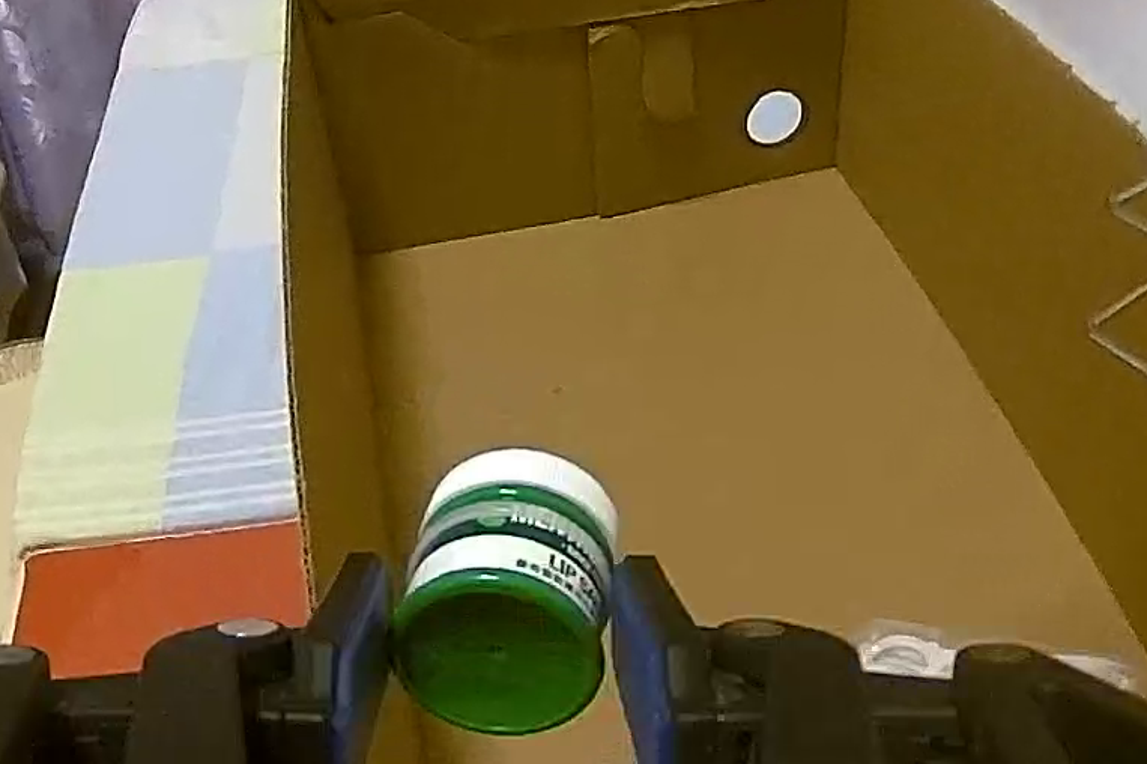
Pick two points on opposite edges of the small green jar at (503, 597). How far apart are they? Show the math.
True span ≈ 4.1 cm
Endpoints: (488, 733), (520, 449)
Span in the image = √((520 − 488)² + (733 − 449)²) = 286 px
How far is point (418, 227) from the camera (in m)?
0.445
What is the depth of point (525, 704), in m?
0.145
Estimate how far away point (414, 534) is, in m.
0.344
